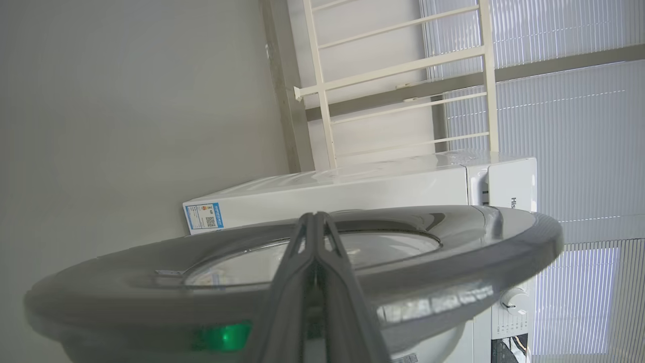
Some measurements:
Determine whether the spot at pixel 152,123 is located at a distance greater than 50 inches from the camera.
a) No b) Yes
a)

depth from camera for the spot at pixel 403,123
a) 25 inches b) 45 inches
b)

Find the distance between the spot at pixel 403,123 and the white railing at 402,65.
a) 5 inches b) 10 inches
b)

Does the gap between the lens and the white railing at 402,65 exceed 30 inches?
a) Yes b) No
a)

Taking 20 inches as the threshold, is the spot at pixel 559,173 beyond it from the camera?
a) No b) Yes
b)

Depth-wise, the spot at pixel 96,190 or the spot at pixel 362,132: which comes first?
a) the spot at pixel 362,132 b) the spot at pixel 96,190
b)

